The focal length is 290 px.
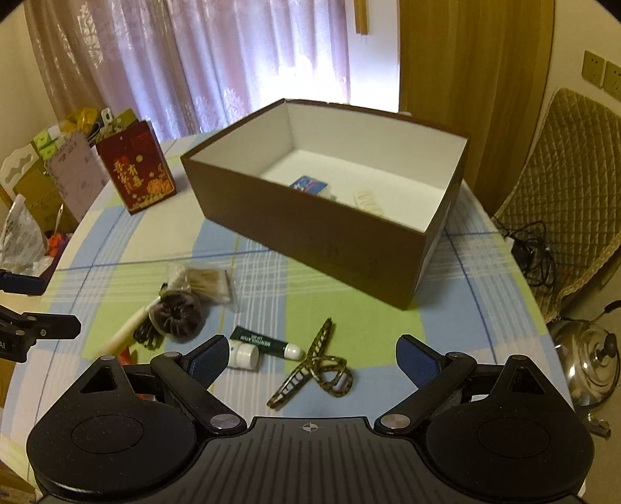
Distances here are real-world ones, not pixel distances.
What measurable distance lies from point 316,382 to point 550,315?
73.1 centimetres

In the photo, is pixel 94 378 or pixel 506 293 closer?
pixel 94 378

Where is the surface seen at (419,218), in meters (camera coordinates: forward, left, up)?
(0.396, -0.159, 0.073)

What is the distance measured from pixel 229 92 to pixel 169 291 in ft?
4.655

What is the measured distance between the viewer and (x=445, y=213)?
1.017 feet

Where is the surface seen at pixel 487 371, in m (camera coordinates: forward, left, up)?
(0.077, -0.057, -0.033)

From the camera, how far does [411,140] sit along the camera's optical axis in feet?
1.311

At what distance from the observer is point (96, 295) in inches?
14.53

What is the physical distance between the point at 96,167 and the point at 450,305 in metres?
1.616

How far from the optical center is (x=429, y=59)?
0.538 meters

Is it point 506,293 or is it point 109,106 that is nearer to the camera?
point 506,293

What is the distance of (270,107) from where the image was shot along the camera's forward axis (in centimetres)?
45.9

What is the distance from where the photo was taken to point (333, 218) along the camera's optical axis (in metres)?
0.268

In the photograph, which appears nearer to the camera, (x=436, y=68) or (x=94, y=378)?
(x=94, y=378)

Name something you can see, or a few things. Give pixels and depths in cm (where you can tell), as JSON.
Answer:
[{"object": "scrunchie", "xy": [177, 316], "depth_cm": 30.5}, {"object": "box", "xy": [311, 233], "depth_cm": 30.7}, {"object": "white bottle", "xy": [243, 354], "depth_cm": 26.8}, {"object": "blue-and-white packet", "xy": [309, 184]}, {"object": "gift bag", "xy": [140, 167], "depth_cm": 42.7}]

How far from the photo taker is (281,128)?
0.506 metres

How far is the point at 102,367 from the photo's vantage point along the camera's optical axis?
0.070m

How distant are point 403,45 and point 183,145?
61.1cm
